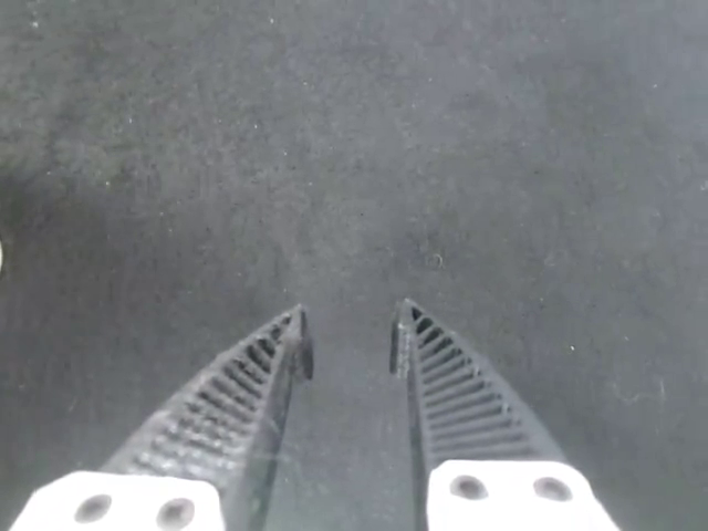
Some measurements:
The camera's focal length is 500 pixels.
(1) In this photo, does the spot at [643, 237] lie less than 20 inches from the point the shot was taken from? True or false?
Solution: true
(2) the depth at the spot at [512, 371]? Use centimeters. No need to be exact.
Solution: 18 centimeters
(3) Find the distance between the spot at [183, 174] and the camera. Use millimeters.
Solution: 188 millimeters
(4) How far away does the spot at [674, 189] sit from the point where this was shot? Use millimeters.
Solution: 188 millimeters
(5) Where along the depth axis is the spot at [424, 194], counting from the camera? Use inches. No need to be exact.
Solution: 7 inches
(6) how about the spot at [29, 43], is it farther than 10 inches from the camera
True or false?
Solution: false
